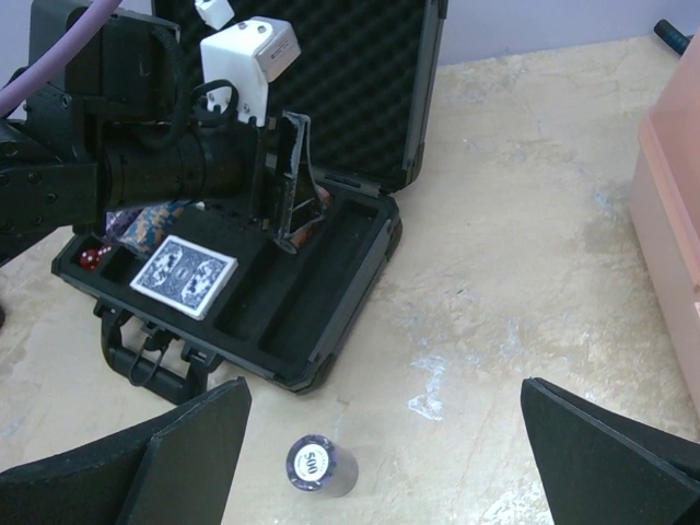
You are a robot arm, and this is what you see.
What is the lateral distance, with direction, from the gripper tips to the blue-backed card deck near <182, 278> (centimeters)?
20.1 cm to the left

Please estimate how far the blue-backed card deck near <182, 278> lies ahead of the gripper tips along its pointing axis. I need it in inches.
10.1 in

